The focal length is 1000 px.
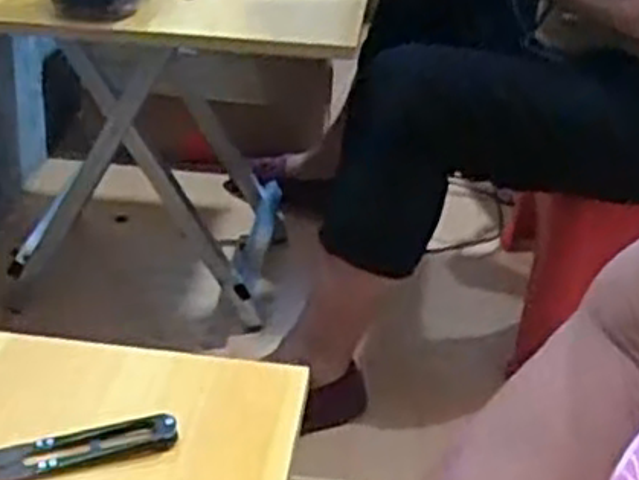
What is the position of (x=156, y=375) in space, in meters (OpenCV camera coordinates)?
(-0.089, 0.073, 0.540)

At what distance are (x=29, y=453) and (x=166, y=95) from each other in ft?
4.029

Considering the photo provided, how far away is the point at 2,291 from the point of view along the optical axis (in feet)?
4.419

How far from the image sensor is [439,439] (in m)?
1.272

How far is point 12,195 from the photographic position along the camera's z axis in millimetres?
1572

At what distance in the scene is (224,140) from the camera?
180.5 centimetres

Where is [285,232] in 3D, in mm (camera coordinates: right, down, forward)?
(-52, -12, 1509)

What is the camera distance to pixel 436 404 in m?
1.284

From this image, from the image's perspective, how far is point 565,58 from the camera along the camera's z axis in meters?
1.015

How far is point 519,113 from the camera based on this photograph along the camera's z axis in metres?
1.035

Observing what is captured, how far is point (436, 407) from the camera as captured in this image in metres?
1.284

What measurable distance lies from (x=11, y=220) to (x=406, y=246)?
0.739 metres

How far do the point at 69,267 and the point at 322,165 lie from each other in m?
0.439

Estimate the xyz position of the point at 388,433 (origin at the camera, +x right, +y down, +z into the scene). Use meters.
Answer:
(0.083, 0.238, 1.248)

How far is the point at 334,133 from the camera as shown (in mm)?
1559

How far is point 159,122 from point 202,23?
75.3 centimetres
